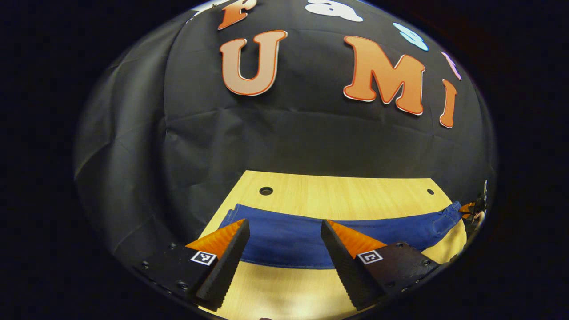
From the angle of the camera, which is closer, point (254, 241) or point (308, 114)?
point (254, 241)

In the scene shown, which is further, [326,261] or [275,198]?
[275,198]

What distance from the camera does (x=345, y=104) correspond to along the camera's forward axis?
43.7cm

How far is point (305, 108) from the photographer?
1.572 ft

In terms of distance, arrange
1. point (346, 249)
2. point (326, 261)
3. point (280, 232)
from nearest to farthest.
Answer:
point (346, 249)
point (326, 261)
point (280, 232)

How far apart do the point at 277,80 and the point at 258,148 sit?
0.339 metres

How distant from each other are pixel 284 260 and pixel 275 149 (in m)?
0.484

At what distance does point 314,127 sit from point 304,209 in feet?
1.144

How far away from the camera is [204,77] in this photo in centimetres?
43.7

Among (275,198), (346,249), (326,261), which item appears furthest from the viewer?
(275,198)

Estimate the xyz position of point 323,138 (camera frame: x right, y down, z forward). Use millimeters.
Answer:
(160, -111, 542)

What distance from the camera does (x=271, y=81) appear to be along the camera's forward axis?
41.1 cm

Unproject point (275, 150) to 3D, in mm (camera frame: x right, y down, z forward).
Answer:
(-34, -62, 619)

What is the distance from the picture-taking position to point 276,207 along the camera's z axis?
0.496 m

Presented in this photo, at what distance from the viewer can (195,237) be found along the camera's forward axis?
69.3cm

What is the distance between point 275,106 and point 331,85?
0.731 ft

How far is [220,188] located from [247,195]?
0.264 m

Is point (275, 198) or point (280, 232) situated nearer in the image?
point (280, 232)

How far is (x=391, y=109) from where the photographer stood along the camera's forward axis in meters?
0.391

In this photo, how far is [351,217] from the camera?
0.429 m

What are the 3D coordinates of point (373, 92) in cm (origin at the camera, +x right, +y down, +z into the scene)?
(31.4, -28.0, 36.9)

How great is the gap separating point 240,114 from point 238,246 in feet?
1.830

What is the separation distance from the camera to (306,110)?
0.484 m
